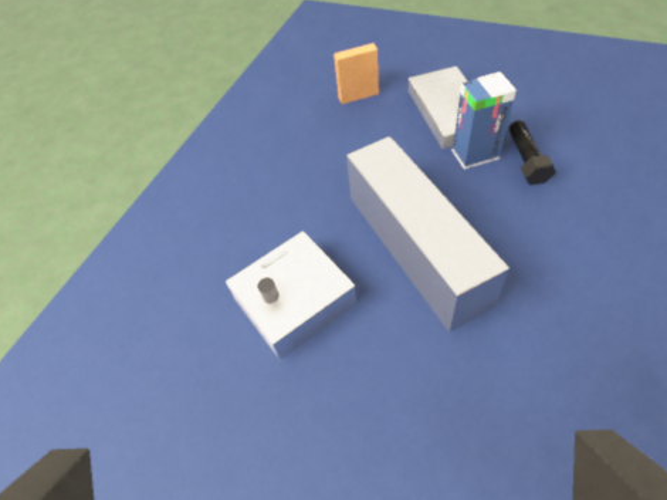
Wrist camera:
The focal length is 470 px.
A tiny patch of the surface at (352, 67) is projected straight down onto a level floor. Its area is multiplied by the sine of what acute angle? Approximately 0 deg
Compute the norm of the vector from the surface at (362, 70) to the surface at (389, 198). Approximately 7.9 inches
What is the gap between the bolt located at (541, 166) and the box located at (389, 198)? Approximately 3.9 inches
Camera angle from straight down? Approximately 36 deg
